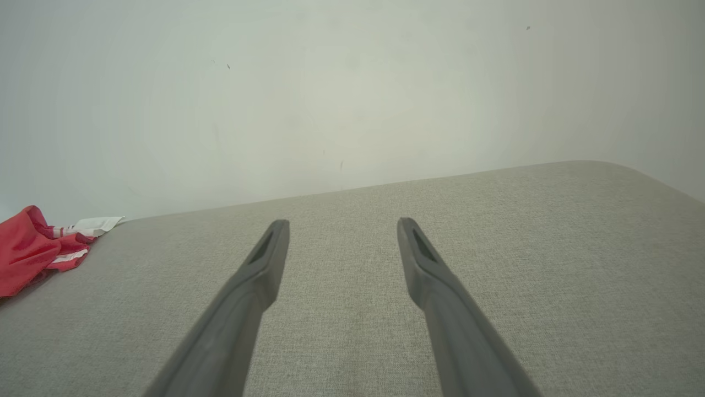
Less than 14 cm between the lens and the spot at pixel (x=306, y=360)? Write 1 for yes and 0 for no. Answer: 0
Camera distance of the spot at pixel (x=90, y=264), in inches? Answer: Approx. 15.8 in
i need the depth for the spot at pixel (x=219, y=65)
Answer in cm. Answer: Approx. 55.2 cm
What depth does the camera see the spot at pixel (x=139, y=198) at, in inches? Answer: Approx. 28.8 in
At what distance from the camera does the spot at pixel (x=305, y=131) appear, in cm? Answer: Approx. 59.7 cm
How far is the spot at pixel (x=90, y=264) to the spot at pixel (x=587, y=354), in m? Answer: Approx. 0.610 m
